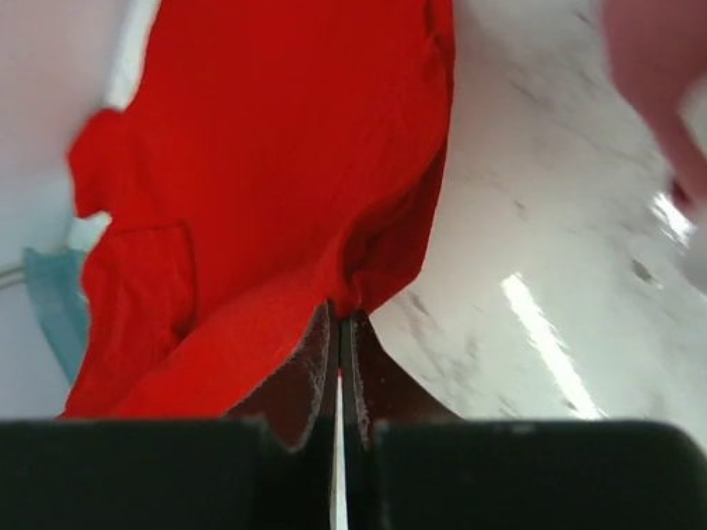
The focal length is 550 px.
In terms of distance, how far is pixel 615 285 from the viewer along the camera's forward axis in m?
0.227

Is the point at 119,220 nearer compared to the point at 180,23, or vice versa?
the point at 180,23

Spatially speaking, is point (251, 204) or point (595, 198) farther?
point (251, 204)

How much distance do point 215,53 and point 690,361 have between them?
0.323 m

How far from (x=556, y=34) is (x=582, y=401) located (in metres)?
0.164

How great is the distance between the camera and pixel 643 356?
22.9cm

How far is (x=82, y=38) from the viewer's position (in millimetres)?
458

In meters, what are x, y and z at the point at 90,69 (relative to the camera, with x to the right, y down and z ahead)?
(-0.247, -0.184, 0.502)

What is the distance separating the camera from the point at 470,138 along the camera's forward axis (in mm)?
252

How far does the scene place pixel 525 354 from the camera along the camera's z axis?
27.4 cm

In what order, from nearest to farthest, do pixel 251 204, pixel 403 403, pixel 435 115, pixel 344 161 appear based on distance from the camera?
pixel 403 403, pixel 435 115, pixel 344 161, pixel 251 204

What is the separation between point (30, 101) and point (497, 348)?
479 mm

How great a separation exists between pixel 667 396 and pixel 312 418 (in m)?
0.206

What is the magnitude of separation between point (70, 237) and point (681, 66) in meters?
0.894

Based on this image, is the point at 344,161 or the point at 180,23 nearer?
the point at 344,161

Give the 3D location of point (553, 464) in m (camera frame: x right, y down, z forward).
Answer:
(0.012, 0.012, 0.033)

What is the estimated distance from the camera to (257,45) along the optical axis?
1.065 feet

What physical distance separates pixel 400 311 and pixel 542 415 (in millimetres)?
98

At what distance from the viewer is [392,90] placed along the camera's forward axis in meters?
0.258

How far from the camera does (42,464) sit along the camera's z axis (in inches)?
1.30

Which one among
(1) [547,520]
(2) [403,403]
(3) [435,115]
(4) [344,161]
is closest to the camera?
(1) [547,520]

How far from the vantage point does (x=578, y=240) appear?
23.1cm

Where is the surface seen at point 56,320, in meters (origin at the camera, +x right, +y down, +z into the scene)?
(-0.490, 0.091, 0.900)
